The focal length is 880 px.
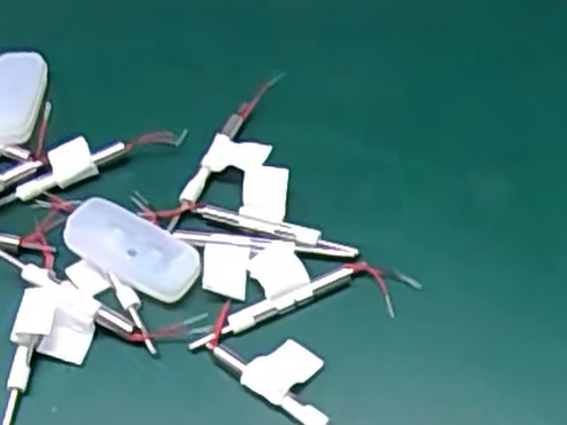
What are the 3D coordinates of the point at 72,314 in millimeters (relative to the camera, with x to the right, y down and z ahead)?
(-61, 30, 254)

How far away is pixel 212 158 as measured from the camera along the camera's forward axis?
28.6cm

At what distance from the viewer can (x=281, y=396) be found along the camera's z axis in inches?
9.21

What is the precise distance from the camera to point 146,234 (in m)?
0.27

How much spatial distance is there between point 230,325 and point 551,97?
144 mm

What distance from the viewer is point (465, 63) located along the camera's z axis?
31.0cm

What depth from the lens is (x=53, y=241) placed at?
272mm

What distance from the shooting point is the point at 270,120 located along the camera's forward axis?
0.971 ft

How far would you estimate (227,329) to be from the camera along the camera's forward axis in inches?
9.89

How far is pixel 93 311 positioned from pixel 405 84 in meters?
0.14

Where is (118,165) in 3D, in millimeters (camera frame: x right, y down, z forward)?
(-56, -16, 301)

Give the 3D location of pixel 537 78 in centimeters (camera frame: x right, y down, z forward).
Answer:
(8.9, -4.7, 30.8)

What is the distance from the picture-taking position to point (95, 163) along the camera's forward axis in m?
0.30

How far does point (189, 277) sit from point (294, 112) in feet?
0.24

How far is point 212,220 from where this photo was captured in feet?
0.90
